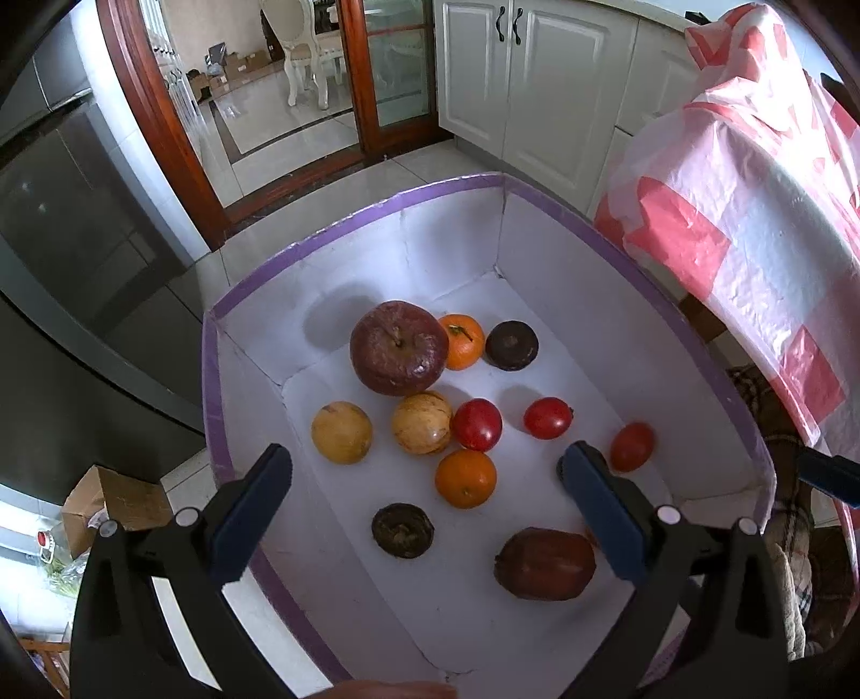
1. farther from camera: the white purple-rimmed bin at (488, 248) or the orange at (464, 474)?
The white purple-rimmed bin.
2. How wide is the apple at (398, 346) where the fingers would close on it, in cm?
About 6.0cm.
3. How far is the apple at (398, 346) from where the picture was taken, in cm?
About 19.6cm.
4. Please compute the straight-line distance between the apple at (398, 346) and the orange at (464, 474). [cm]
About 8.9cm.
